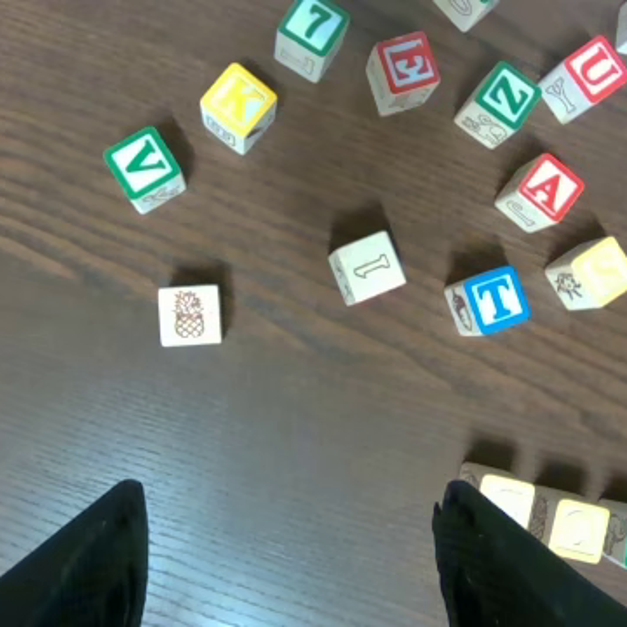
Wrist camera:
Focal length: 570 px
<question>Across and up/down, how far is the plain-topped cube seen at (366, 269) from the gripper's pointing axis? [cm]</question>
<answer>right 4.1, then down 3.7</answer>
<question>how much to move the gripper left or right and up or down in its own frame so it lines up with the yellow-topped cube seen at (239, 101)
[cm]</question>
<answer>left 2.5, then up 4.2</answer>
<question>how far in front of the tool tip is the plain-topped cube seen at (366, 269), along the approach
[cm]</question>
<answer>20.6</answer>
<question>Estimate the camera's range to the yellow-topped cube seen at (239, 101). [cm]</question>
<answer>29.6</answer>
